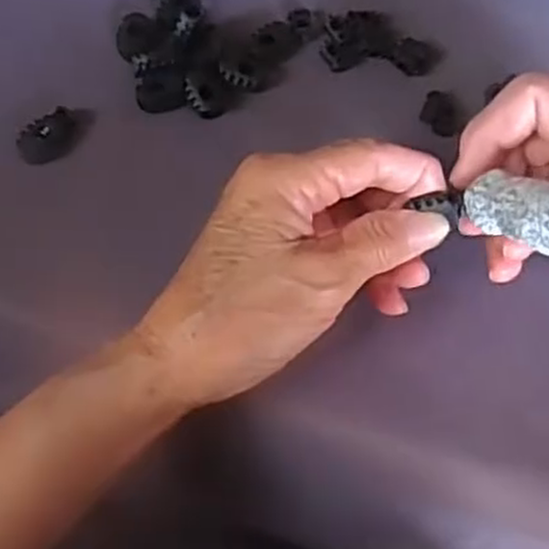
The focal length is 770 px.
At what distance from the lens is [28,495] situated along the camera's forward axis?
0.256m

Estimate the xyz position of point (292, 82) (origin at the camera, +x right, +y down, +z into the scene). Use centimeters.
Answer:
(0.8, -9.0, 35.7)

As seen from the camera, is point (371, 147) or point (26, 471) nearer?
point (26, 471)

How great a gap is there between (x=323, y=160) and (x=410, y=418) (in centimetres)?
12.6

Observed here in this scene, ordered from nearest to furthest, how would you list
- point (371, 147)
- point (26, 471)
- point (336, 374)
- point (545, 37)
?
1. point (26, 471)
2. point (371, 147)
3. point (336, 374)
4. point (545, 37)

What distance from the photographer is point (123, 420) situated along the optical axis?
259 mm

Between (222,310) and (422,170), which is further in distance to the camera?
(422,170)

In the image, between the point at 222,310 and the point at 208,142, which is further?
the point at 208,142

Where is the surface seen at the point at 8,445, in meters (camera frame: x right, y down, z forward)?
(-0.089, 0.057, 0.259)

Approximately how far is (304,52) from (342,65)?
0.019 meters

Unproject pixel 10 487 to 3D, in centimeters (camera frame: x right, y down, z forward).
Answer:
(-8.7, 7.0, 25.4)

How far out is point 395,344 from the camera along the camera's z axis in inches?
13.20

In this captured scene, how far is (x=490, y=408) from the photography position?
335mm

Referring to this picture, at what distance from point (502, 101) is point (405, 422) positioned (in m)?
0.141

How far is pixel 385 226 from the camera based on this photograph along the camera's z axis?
28.9cm

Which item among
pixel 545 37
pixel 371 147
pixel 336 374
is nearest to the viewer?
pixel 371 147

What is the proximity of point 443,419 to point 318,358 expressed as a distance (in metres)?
0.058

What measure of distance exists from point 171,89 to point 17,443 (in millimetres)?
169

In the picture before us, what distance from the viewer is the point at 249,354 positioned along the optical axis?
0.860ft

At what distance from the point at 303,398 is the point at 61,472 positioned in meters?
0.119

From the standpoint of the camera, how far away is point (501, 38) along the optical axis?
376 mm

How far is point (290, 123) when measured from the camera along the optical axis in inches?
13.98

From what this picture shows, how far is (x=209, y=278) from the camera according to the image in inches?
10.40
